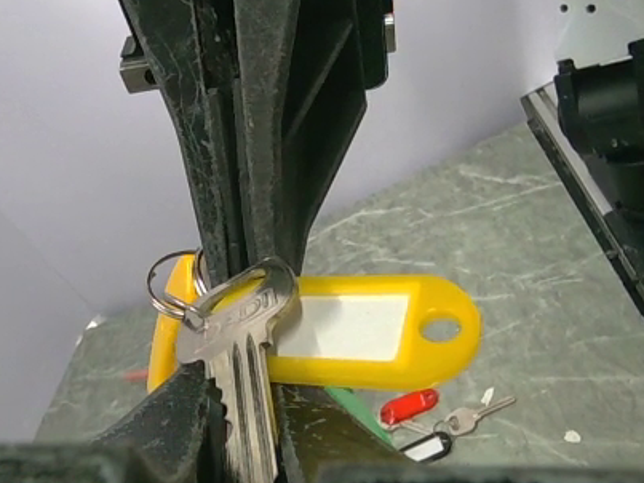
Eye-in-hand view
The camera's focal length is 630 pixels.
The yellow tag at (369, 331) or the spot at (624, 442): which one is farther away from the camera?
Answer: the spot at (624, 442)
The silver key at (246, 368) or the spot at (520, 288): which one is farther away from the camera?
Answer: the spot at (520, 288)
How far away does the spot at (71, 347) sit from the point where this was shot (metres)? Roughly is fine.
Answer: around 0.93 metres
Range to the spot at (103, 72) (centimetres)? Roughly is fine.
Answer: around 78 centimetres
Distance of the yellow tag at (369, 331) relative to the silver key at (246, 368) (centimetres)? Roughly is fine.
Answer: around 2 centimetres
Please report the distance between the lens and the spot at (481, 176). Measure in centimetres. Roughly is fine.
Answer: around 72 centimetres
